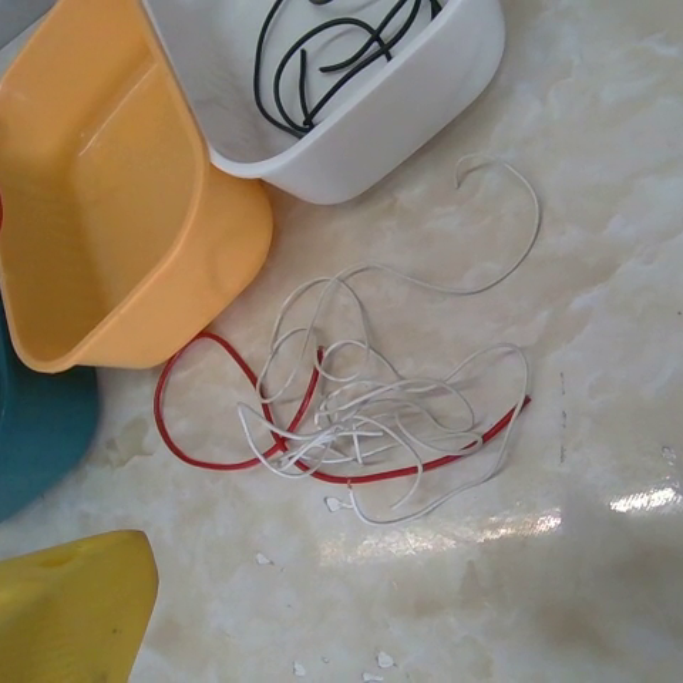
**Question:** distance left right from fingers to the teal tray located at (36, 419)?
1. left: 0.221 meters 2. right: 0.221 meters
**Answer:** 1.

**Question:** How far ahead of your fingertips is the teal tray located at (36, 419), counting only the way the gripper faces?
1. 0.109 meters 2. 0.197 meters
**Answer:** 2.

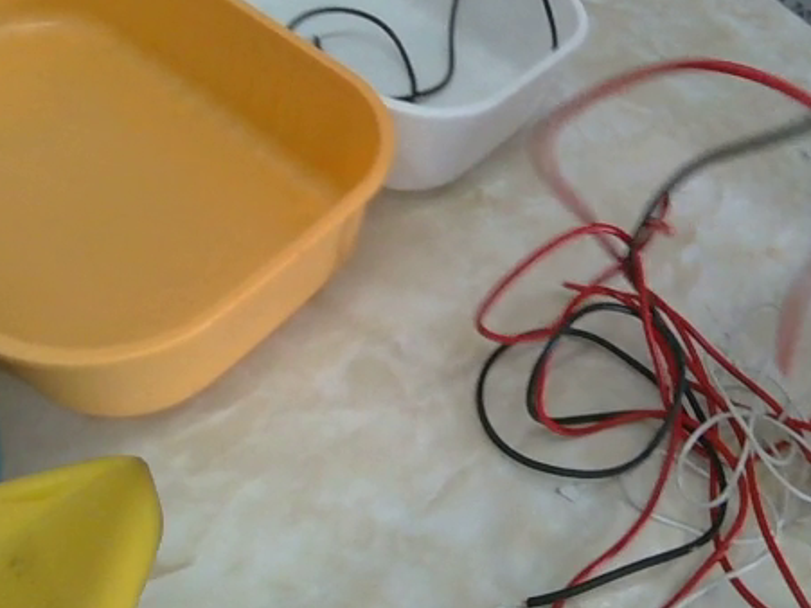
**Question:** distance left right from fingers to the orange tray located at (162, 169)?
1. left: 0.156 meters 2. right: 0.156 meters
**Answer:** 1.

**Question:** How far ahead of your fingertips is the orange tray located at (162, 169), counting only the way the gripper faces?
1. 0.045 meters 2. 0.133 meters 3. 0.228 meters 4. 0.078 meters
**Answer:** 3.

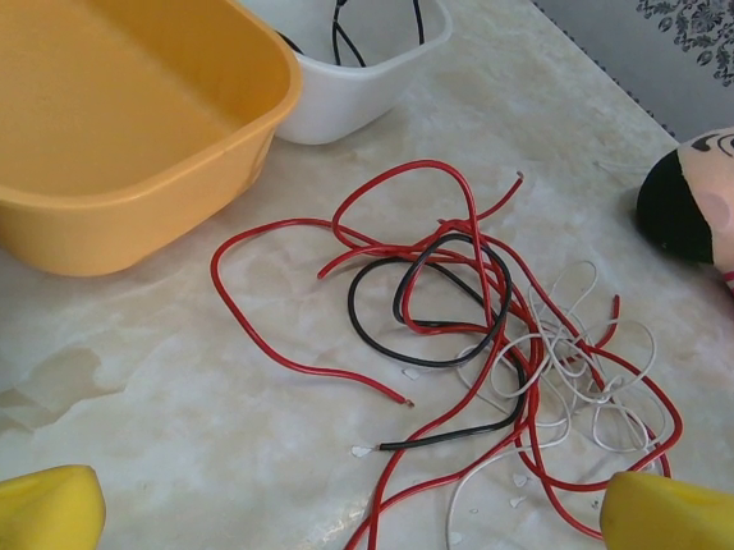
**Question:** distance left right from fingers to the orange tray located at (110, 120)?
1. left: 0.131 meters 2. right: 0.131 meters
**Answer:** 1.

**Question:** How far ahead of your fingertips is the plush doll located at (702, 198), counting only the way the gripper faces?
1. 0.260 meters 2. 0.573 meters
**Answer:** 1.

